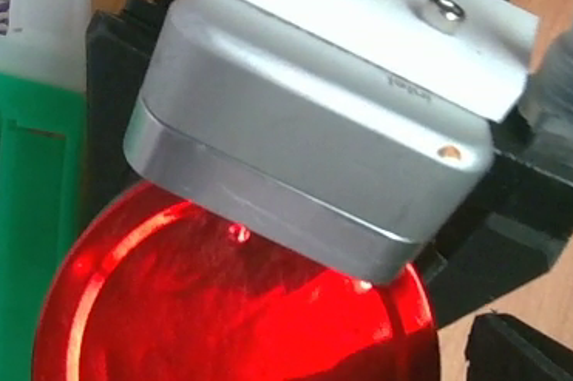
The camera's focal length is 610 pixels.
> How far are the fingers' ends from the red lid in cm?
0.5 centimeters
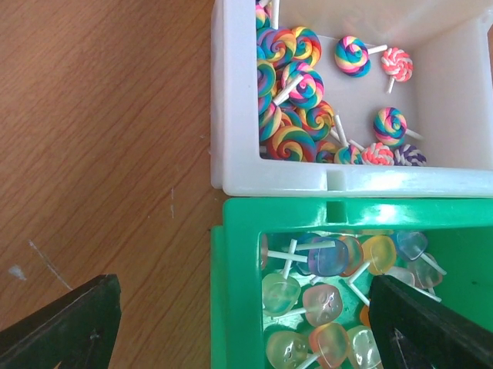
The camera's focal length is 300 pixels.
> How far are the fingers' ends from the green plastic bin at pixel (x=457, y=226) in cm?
8.2 centimeters
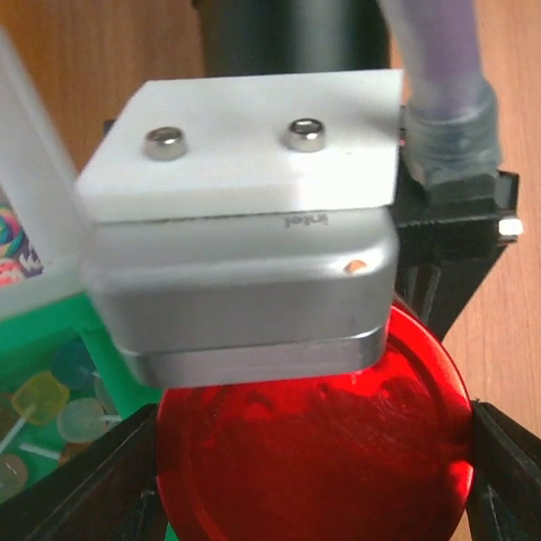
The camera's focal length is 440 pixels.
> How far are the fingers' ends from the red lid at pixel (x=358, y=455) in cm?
1.3 centimeters
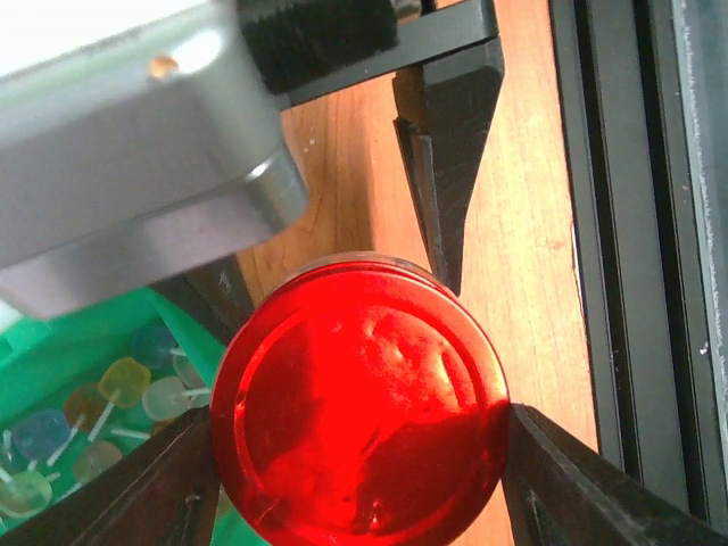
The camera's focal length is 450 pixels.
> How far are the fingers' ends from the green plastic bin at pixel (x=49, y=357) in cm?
14.9 centimeters
